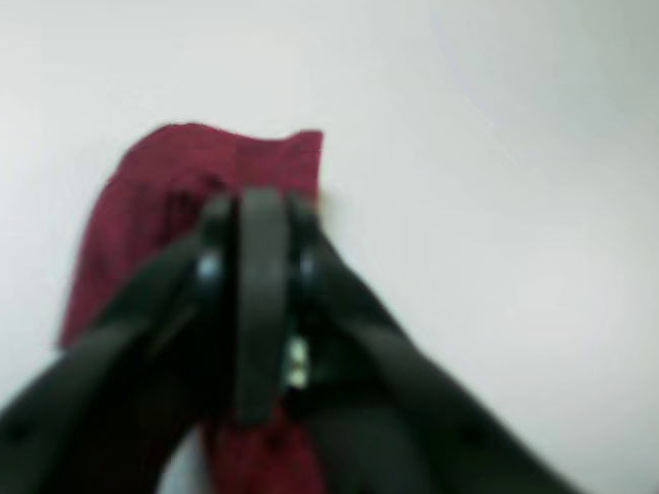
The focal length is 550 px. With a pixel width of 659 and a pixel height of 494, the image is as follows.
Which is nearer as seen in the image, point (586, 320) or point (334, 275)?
point (334, 275)

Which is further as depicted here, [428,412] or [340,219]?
[340,219]

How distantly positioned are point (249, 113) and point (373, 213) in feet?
0.140

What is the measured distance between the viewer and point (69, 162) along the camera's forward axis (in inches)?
4.84

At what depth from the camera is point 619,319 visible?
0.179 metres

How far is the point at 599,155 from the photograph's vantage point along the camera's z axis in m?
0.186

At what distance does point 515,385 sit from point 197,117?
114mm

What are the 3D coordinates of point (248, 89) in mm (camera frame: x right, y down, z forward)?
(-22, -41, 143)

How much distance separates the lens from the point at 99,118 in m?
0.127

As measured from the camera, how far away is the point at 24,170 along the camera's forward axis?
0.119 m

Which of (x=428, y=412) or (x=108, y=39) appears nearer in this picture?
(x=428, y=412)

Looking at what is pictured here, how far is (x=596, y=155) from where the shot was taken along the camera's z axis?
0.186 meters

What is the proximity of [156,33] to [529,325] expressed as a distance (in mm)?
130

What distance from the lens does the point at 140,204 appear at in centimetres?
11.9

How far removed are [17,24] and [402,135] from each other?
0.104m

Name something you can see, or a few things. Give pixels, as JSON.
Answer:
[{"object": "t-shirt", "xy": [195, 183]}]

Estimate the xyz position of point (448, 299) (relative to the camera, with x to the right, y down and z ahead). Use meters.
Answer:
(0.032, 0.015, 0.158)

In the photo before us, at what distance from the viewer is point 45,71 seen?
12.4 centimetres
